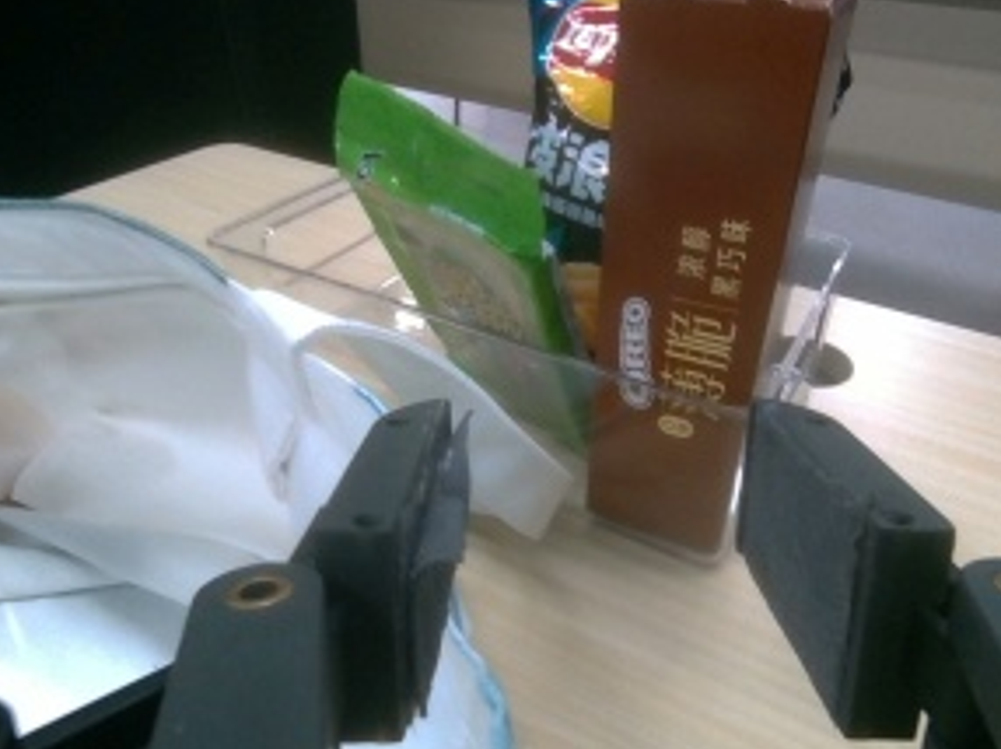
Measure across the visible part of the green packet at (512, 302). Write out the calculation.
Physical size ≈ 14.1 cm
Edges: (385, 85), (587, 429)
Size in the image = √((587 − 385)² + (429 − 85)²) = 399 px
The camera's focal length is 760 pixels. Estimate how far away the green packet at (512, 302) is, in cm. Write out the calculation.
Depth = focal length × physical size / size in the image = 760 × 14.1 / 399 = 26.9 cm
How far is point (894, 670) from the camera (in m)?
0.074
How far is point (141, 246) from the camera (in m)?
0.208
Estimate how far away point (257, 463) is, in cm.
30.2
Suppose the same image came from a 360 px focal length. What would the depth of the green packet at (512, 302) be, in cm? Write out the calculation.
Depth = focal length × physical size / size in the image = 360 × 14.1 / 399 = 12.7 cm
